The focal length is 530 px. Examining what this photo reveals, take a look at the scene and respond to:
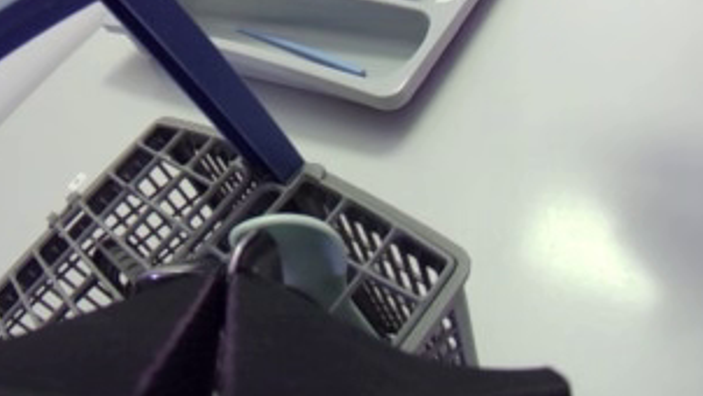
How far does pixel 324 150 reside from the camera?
34.2 centimetres

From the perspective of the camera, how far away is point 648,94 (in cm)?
28.2

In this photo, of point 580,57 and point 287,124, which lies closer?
point 580,57

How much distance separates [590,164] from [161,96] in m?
0.364

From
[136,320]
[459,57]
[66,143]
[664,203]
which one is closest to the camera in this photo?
[136,320]

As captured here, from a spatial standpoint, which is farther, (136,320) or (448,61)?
(448,61)

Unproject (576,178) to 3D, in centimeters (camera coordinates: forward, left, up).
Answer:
(26.8, -12.2, 0.8)

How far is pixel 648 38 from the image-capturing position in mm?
306

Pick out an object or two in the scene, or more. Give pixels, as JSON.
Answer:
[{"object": "pale spoon", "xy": [285, 250]}]

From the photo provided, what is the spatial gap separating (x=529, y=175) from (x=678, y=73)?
0.127 meters

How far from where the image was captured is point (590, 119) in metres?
0.286

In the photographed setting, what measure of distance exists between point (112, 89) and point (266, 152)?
426 mm

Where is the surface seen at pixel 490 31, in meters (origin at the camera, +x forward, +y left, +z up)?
(0.362, -0.104, 0.117)

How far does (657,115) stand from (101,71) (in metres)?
0.544

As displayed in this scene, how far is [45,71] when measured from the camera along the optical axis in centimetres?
60.3

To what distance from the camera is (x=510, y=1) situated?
37.4 centimetres

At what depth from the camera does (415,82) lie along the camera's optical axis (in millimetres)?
315

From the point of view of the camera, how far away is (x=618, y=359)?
0.671ft
